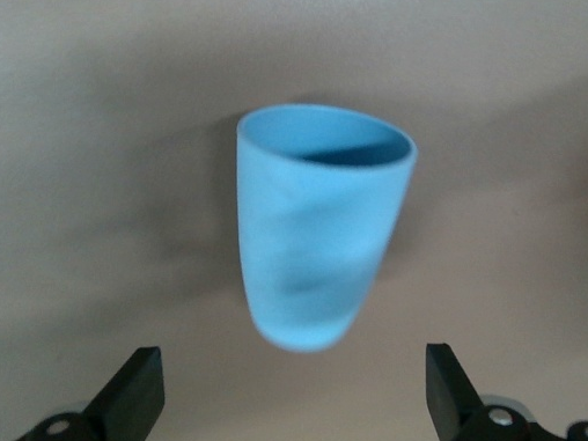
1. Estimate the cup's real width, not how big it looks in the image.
0.067 m
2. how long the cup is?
0.118 m
